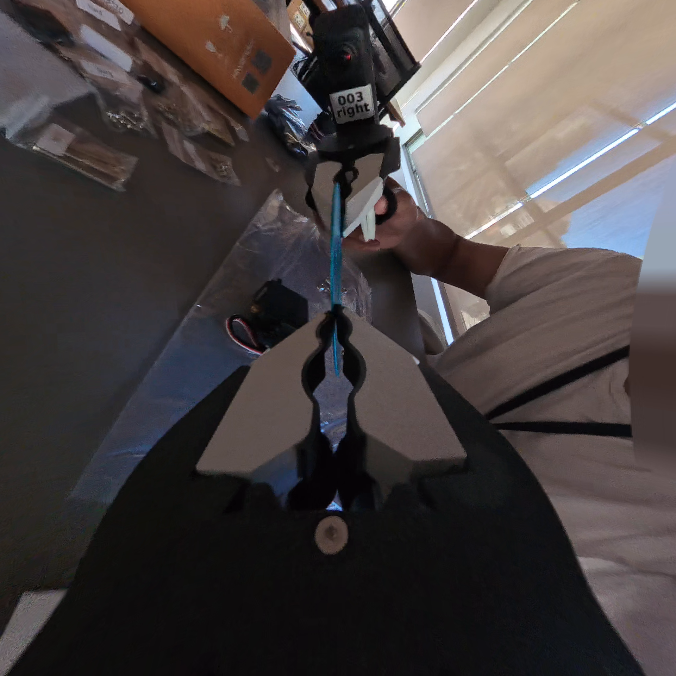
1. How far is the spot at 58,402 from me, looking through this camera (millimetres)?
119 millimetres.
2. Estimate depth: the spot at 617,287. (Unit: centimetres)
36.5 centimetres.
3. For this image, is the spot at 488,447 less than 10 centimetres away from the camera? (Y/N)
Y.
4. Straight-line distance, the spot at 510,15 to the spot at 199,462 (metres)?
6.178 metres.
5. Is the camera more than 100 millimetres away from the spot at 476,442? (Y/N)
N.
